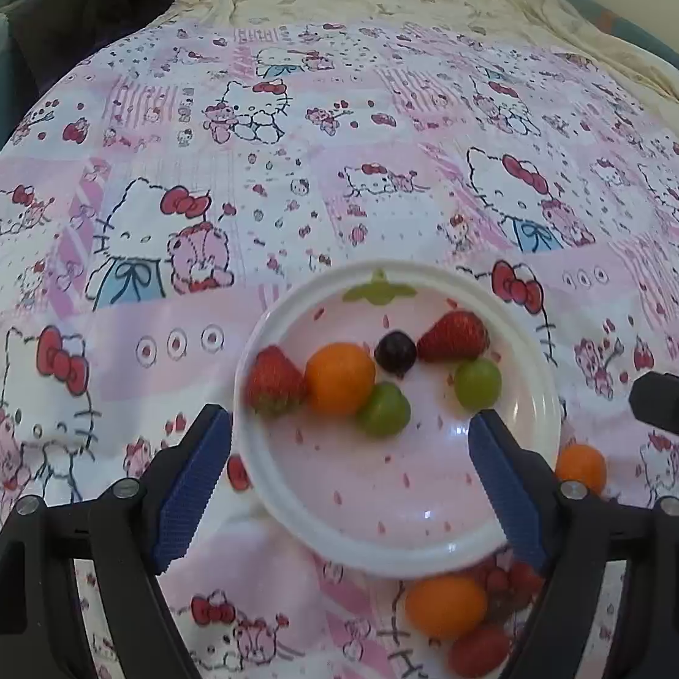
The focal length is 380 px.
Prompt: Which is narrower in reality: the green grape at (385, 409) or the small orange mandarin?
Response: The green grape

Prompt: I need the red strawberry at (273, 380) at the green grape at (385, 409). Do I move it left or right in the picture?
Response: Right

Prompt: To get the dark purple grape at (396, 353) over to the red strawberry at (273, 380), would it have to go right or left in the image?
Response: Left

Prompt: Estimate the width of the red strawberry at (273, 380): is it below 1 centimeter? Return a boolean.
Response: False

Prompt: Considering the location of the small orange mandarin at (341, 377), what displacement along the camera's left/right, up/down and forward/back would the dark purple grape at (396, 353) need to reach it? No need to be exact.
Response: Left by 3 centimeters / down by 1 centimeter / back by 4 centimeters

